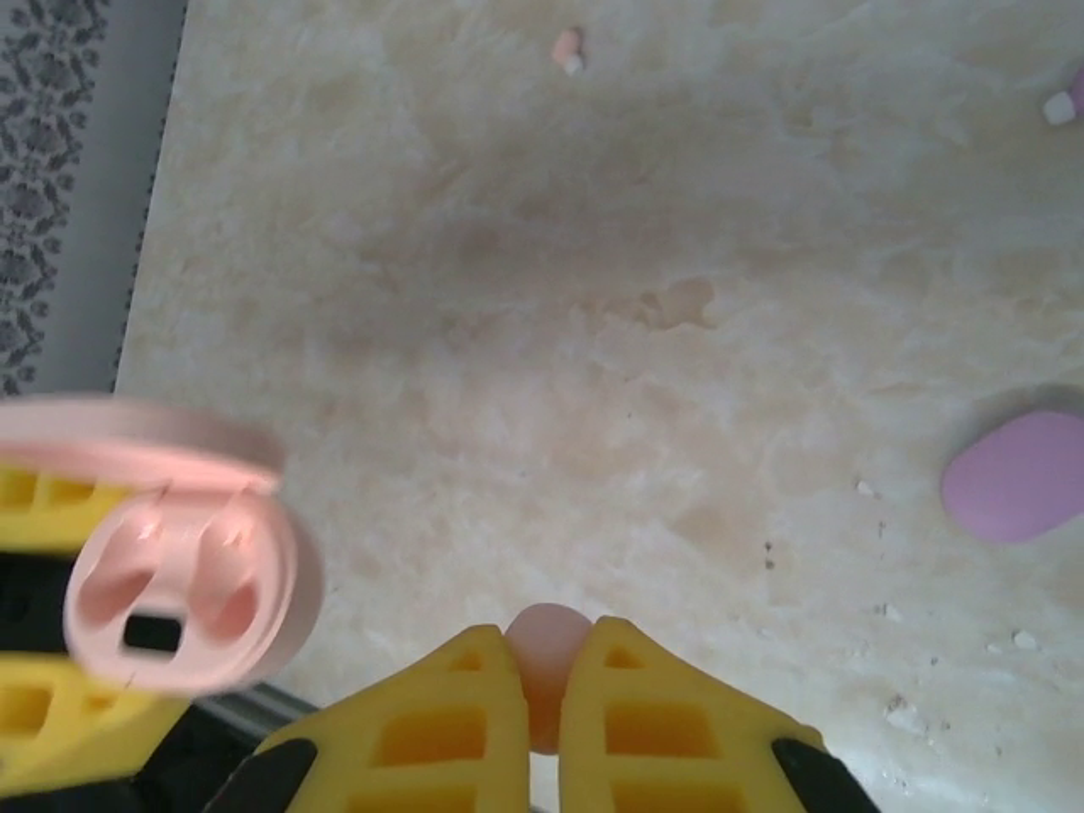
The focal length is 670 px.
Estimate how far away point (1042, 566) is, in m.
0.26
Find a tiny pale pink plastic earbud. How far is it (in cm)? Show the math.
Location: (566, 55)
Edge pixels: (565, 31), (568, 74)
Size in the image = √((568 − 565)² + (74 − 31)²) = 43 px
True size ≈ 2.6 cm
Depth = focal length × true size ÷ size in the image = 670 × 2.6 ÷ 43 = 40.5 cm
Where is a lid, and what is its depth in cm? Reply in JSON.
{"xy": [99, 439], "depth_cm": 11.0}
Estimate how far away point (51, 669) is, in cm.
13.7
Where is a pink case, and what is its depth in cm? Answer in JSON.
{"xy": [197, 558], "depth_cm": 13.6}
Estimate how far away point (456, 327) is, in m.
0.42
